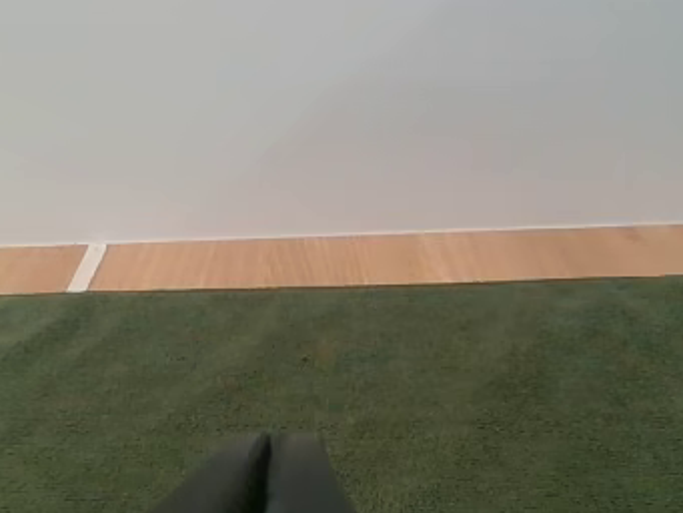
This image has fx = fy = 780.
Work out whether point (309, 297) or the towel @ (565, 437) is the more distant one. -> Point (309, 297) sits farther back.
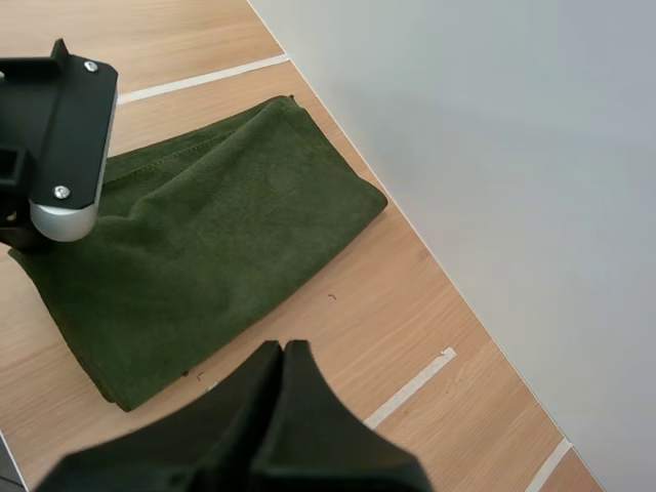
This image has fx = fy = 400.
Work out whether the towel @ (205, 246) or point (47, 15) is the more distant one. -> Point (47, 15) sits farther back.
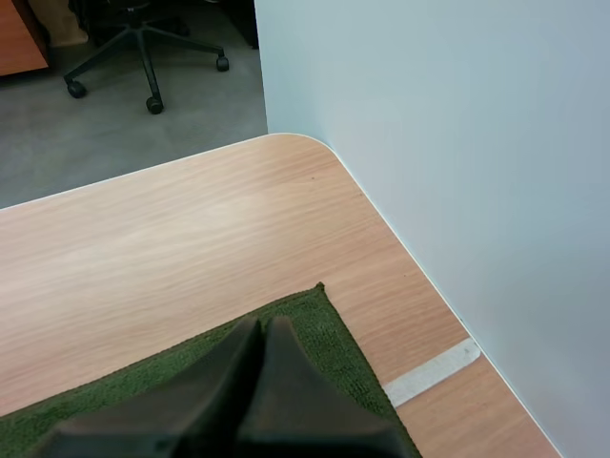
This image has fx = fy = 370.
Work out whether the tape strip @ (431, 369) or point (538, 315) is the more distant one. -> The tape strip @ (431, 369) sits farther back.
